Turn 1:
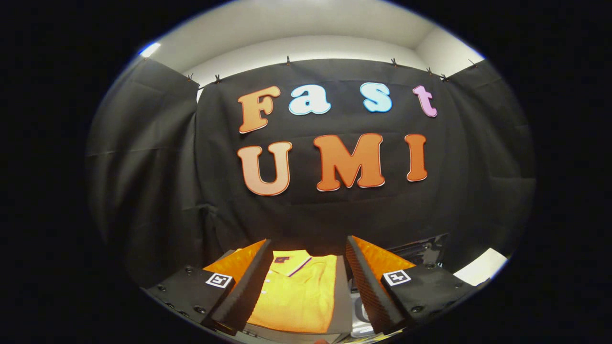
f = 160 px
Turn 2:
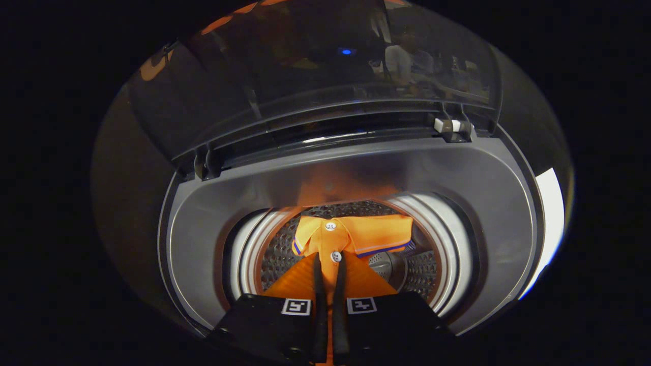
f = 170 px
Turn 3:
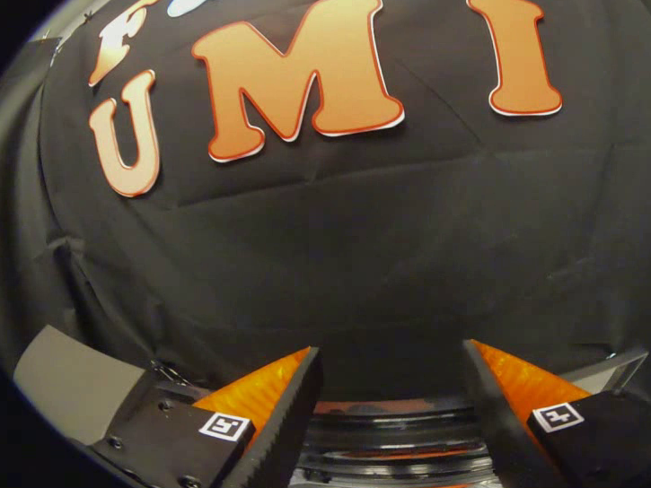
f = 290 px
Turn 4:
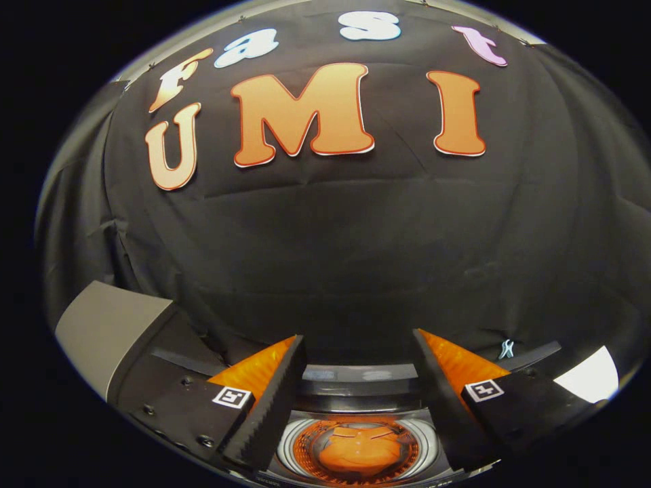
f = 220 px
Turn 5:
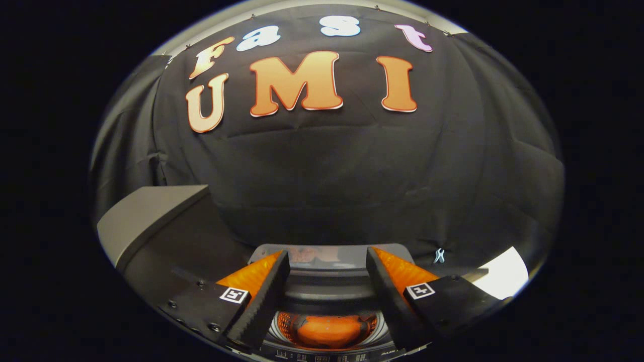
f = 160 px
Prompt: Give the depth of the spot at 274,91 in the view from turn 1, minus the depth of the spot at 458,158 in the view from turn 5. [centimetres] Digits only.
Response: 23.1

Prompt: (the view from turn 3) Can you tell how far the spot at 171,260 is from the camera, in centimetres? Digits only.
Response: 71.4

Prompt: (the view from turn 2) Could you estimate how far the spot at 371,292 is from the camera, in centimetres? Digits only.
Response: 8.0

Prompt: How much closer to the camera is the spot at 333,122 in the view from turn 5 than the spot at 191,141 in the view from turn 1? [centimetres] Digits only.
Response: 24.9

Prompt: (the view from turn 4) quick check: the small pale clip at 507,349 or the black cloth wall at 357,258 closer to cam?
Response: black cloth wall

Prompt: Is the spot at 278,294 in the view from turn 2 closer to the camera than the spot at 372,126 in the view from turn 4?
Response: Yep.

